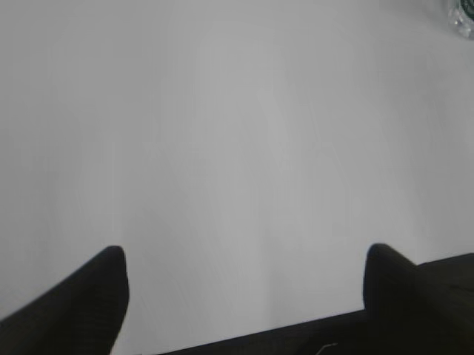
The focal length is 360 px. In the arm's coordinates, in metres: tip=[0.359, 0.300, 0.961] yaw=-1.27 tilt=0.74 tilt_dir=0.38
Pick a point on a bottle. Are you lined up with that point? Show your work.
Bottle: pixel (463, 16)
Going straight down, the gripper lands at: (258, 292)
Offset right in the image ≈ 0.210 m
Offset up in the image ≈ 0.264 m
Image right, in the arm's axes = (cos(yaw), sin(yaw)) = (cos(-1.27), sin(-1.27)) = (0.296, -0.955)
Image up, in the arm's axes = (-sin(yaw), cos(yaw)) = (0.955, 0.296)
Move = offset right × image right + offset up × image up = 0.210 × (0.296, -0.955) + 0.264 × (0.955, 0.296) = (0.314, -0.122) m
Target = tip + move = (0.359, 0.300) + (0.314, -0.122) = (0.673, 0.178) m
Distance to move = √(0.314² + (-0.122)²) = 0.337 m
Lined up (within 0.02 m)? 0.337 ≥ 0.02, so no
